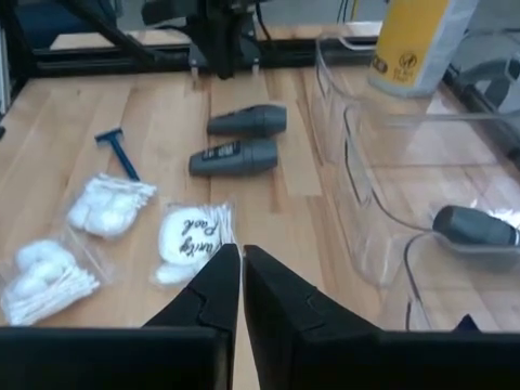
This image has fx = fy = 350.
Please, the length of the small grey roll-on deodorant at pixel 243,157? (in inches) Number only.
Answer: 4.2
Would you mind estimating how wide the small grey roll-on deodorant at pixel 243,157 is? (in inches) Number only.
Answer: 1.5
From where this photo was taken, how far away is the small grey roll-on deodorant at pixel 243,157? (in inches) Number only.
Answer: 16.5
